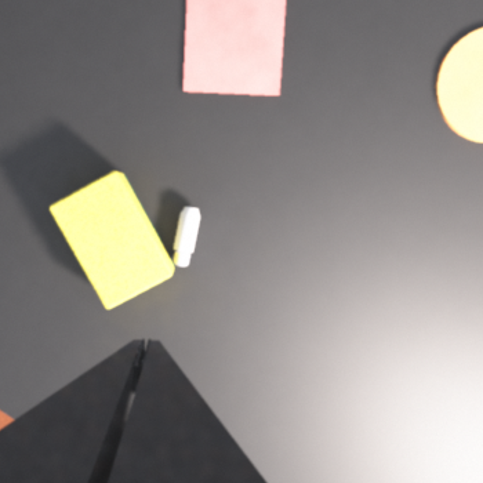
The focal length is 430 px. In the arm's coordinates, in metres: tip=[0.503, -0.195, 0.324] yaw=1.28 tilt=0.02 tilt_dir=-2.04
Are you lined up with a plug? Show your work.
Plug: at (185, 235)
Going straight down, the gripper lands at: (178, 250)
Gap right in the picture ≈ 0.006 m
Gap up in the picture ≈ 0.014 m
Picture right, in the arm's axes = (cos(yaw), sin(yaw)) = (cos(1.28), sin(1.28)) = (0.287, 0.958)
Picture up, in the arm's axes = (-sin(yaw), cos(yaw)) = (-0.958, 0.287)
Move = gap right × picture right + gap up × picture up = 0.006 × (0.287, 0.958) + 0.014 × (-0.958, 0.287) = (-0.012, 0.010) m
Goal = tip + move = (0.503, -0.195) + (-0.012, 0.010) = (0.491, -0.185) m
Length of the move = √((-0.012)² + 0.010²) = 0.016 m
Lined up (within 0.02 m)? 0.016 < 0.02, so yes
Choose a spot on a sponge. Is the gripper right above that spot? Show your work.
Sponge: at (113, 239)
Going straight down, the gripper lands at: (178, 250)
Gap right in the picture ≈ -0.055 m
Gap up in the picture ≈ 0.012 m
Picture right, in the arm's axes = (cos(yaw), sin(yaw)) = (cos(1.28), sin(1.28)) = (0.287, 0.958)
Picture up, in the arm's axes = (-sin(yaw), cos(yaw)) = (-0.958, 0.287)
Move = gap right × picture right + gap up × picture up = -0.055 × (0.287, 0.958) + 0.012 × (-0.958, 0.287) = (-0.027, -0.049) m
Goal = tip + move = (0.503, -0.195) + (-0.027, -0.049) = (0.476, -0.244) m
Length of the move = √((-0.027)² + (-0.049)²) = 0.056 m
Lined up (within 0.02 m)? 0.056 ≥ 0.02, so no
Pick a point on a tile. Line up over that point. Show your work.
Tile: at (233, 42)
Going straight down, the gripper lands at: (178, 250)
Gap right in the picture ≈ 0.045 m
Gap up in the picture ≈ 0.187 m
Picture right, in the arm's axes = (cos(yaw), sin(yaw)) = (cos(1.28), sin(1.28)) = (0.287, 0.958)
Picture up, in the arm's axes = (-sin(yaw), cos(yaw)) = (-0.958, 0.287)
Move = gap right × picture right + gap up × picture up = 0.045 × (0.287, 0.958) + 0.187 × (-0.958, 0.287) = (-0.166, 0.097) m
Goal = tip + move = (0.503, -0.195) + (-0.166, 0.097) = (0.337, -0.098) m
Length of the move = √((-0.166)² + 0.097²) = 0.192 m
Lined up to begin with (within 0.02 m)? 0.192 ≥ 0.02, so no
